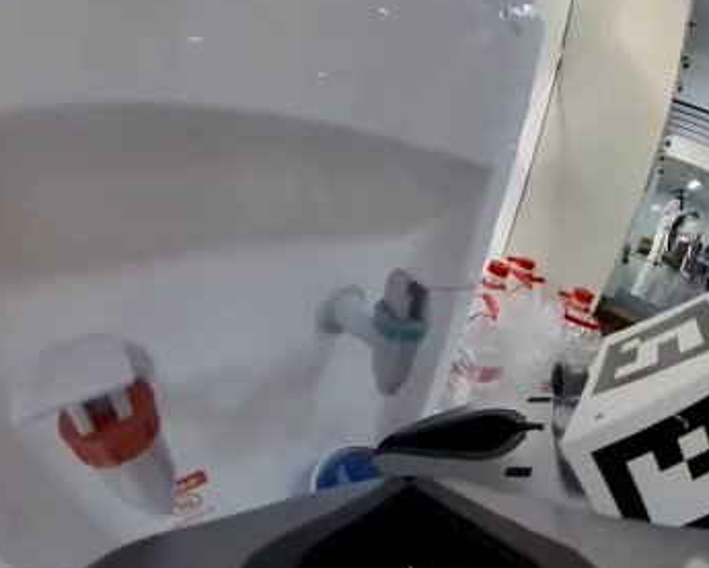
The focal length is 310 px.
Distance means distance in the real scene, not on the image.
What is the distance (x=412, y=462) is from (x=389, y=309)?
81 mm

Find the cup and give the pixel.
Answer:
(348,468)

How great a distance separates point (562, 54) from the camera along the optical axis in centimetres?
87.2

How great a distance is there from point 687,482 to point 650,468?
0.013 meters

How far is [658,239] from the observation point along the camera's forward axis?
3.815 metres

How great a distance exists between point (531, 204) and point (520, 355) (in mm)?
616

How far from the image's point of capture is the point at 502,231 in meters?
1.167

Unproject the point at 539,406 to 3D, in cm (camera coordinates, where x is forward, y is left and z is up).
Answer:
(13.4, -9.6, -6.3)

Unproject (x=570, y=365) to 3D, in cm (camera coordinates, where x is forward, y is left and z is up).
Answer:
(10.8, -9.1, -3.3)

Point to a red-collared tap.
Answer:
(112, 427)

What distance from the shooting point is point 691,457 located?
0.138 ft

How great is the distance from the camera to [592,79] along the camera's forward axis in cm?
81.2

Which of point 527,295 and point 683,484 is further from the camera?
point 527,295

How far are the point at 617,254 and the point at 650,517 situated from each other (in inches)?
45.58

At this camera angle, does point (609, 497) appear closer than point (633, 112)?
Yes

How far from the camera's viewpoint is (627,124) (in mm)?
756

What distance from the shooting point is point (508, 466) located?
106mm

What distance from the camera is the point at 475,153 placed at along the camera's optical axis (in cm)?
14.9

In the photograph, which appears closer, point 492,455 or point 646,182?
point 492,455
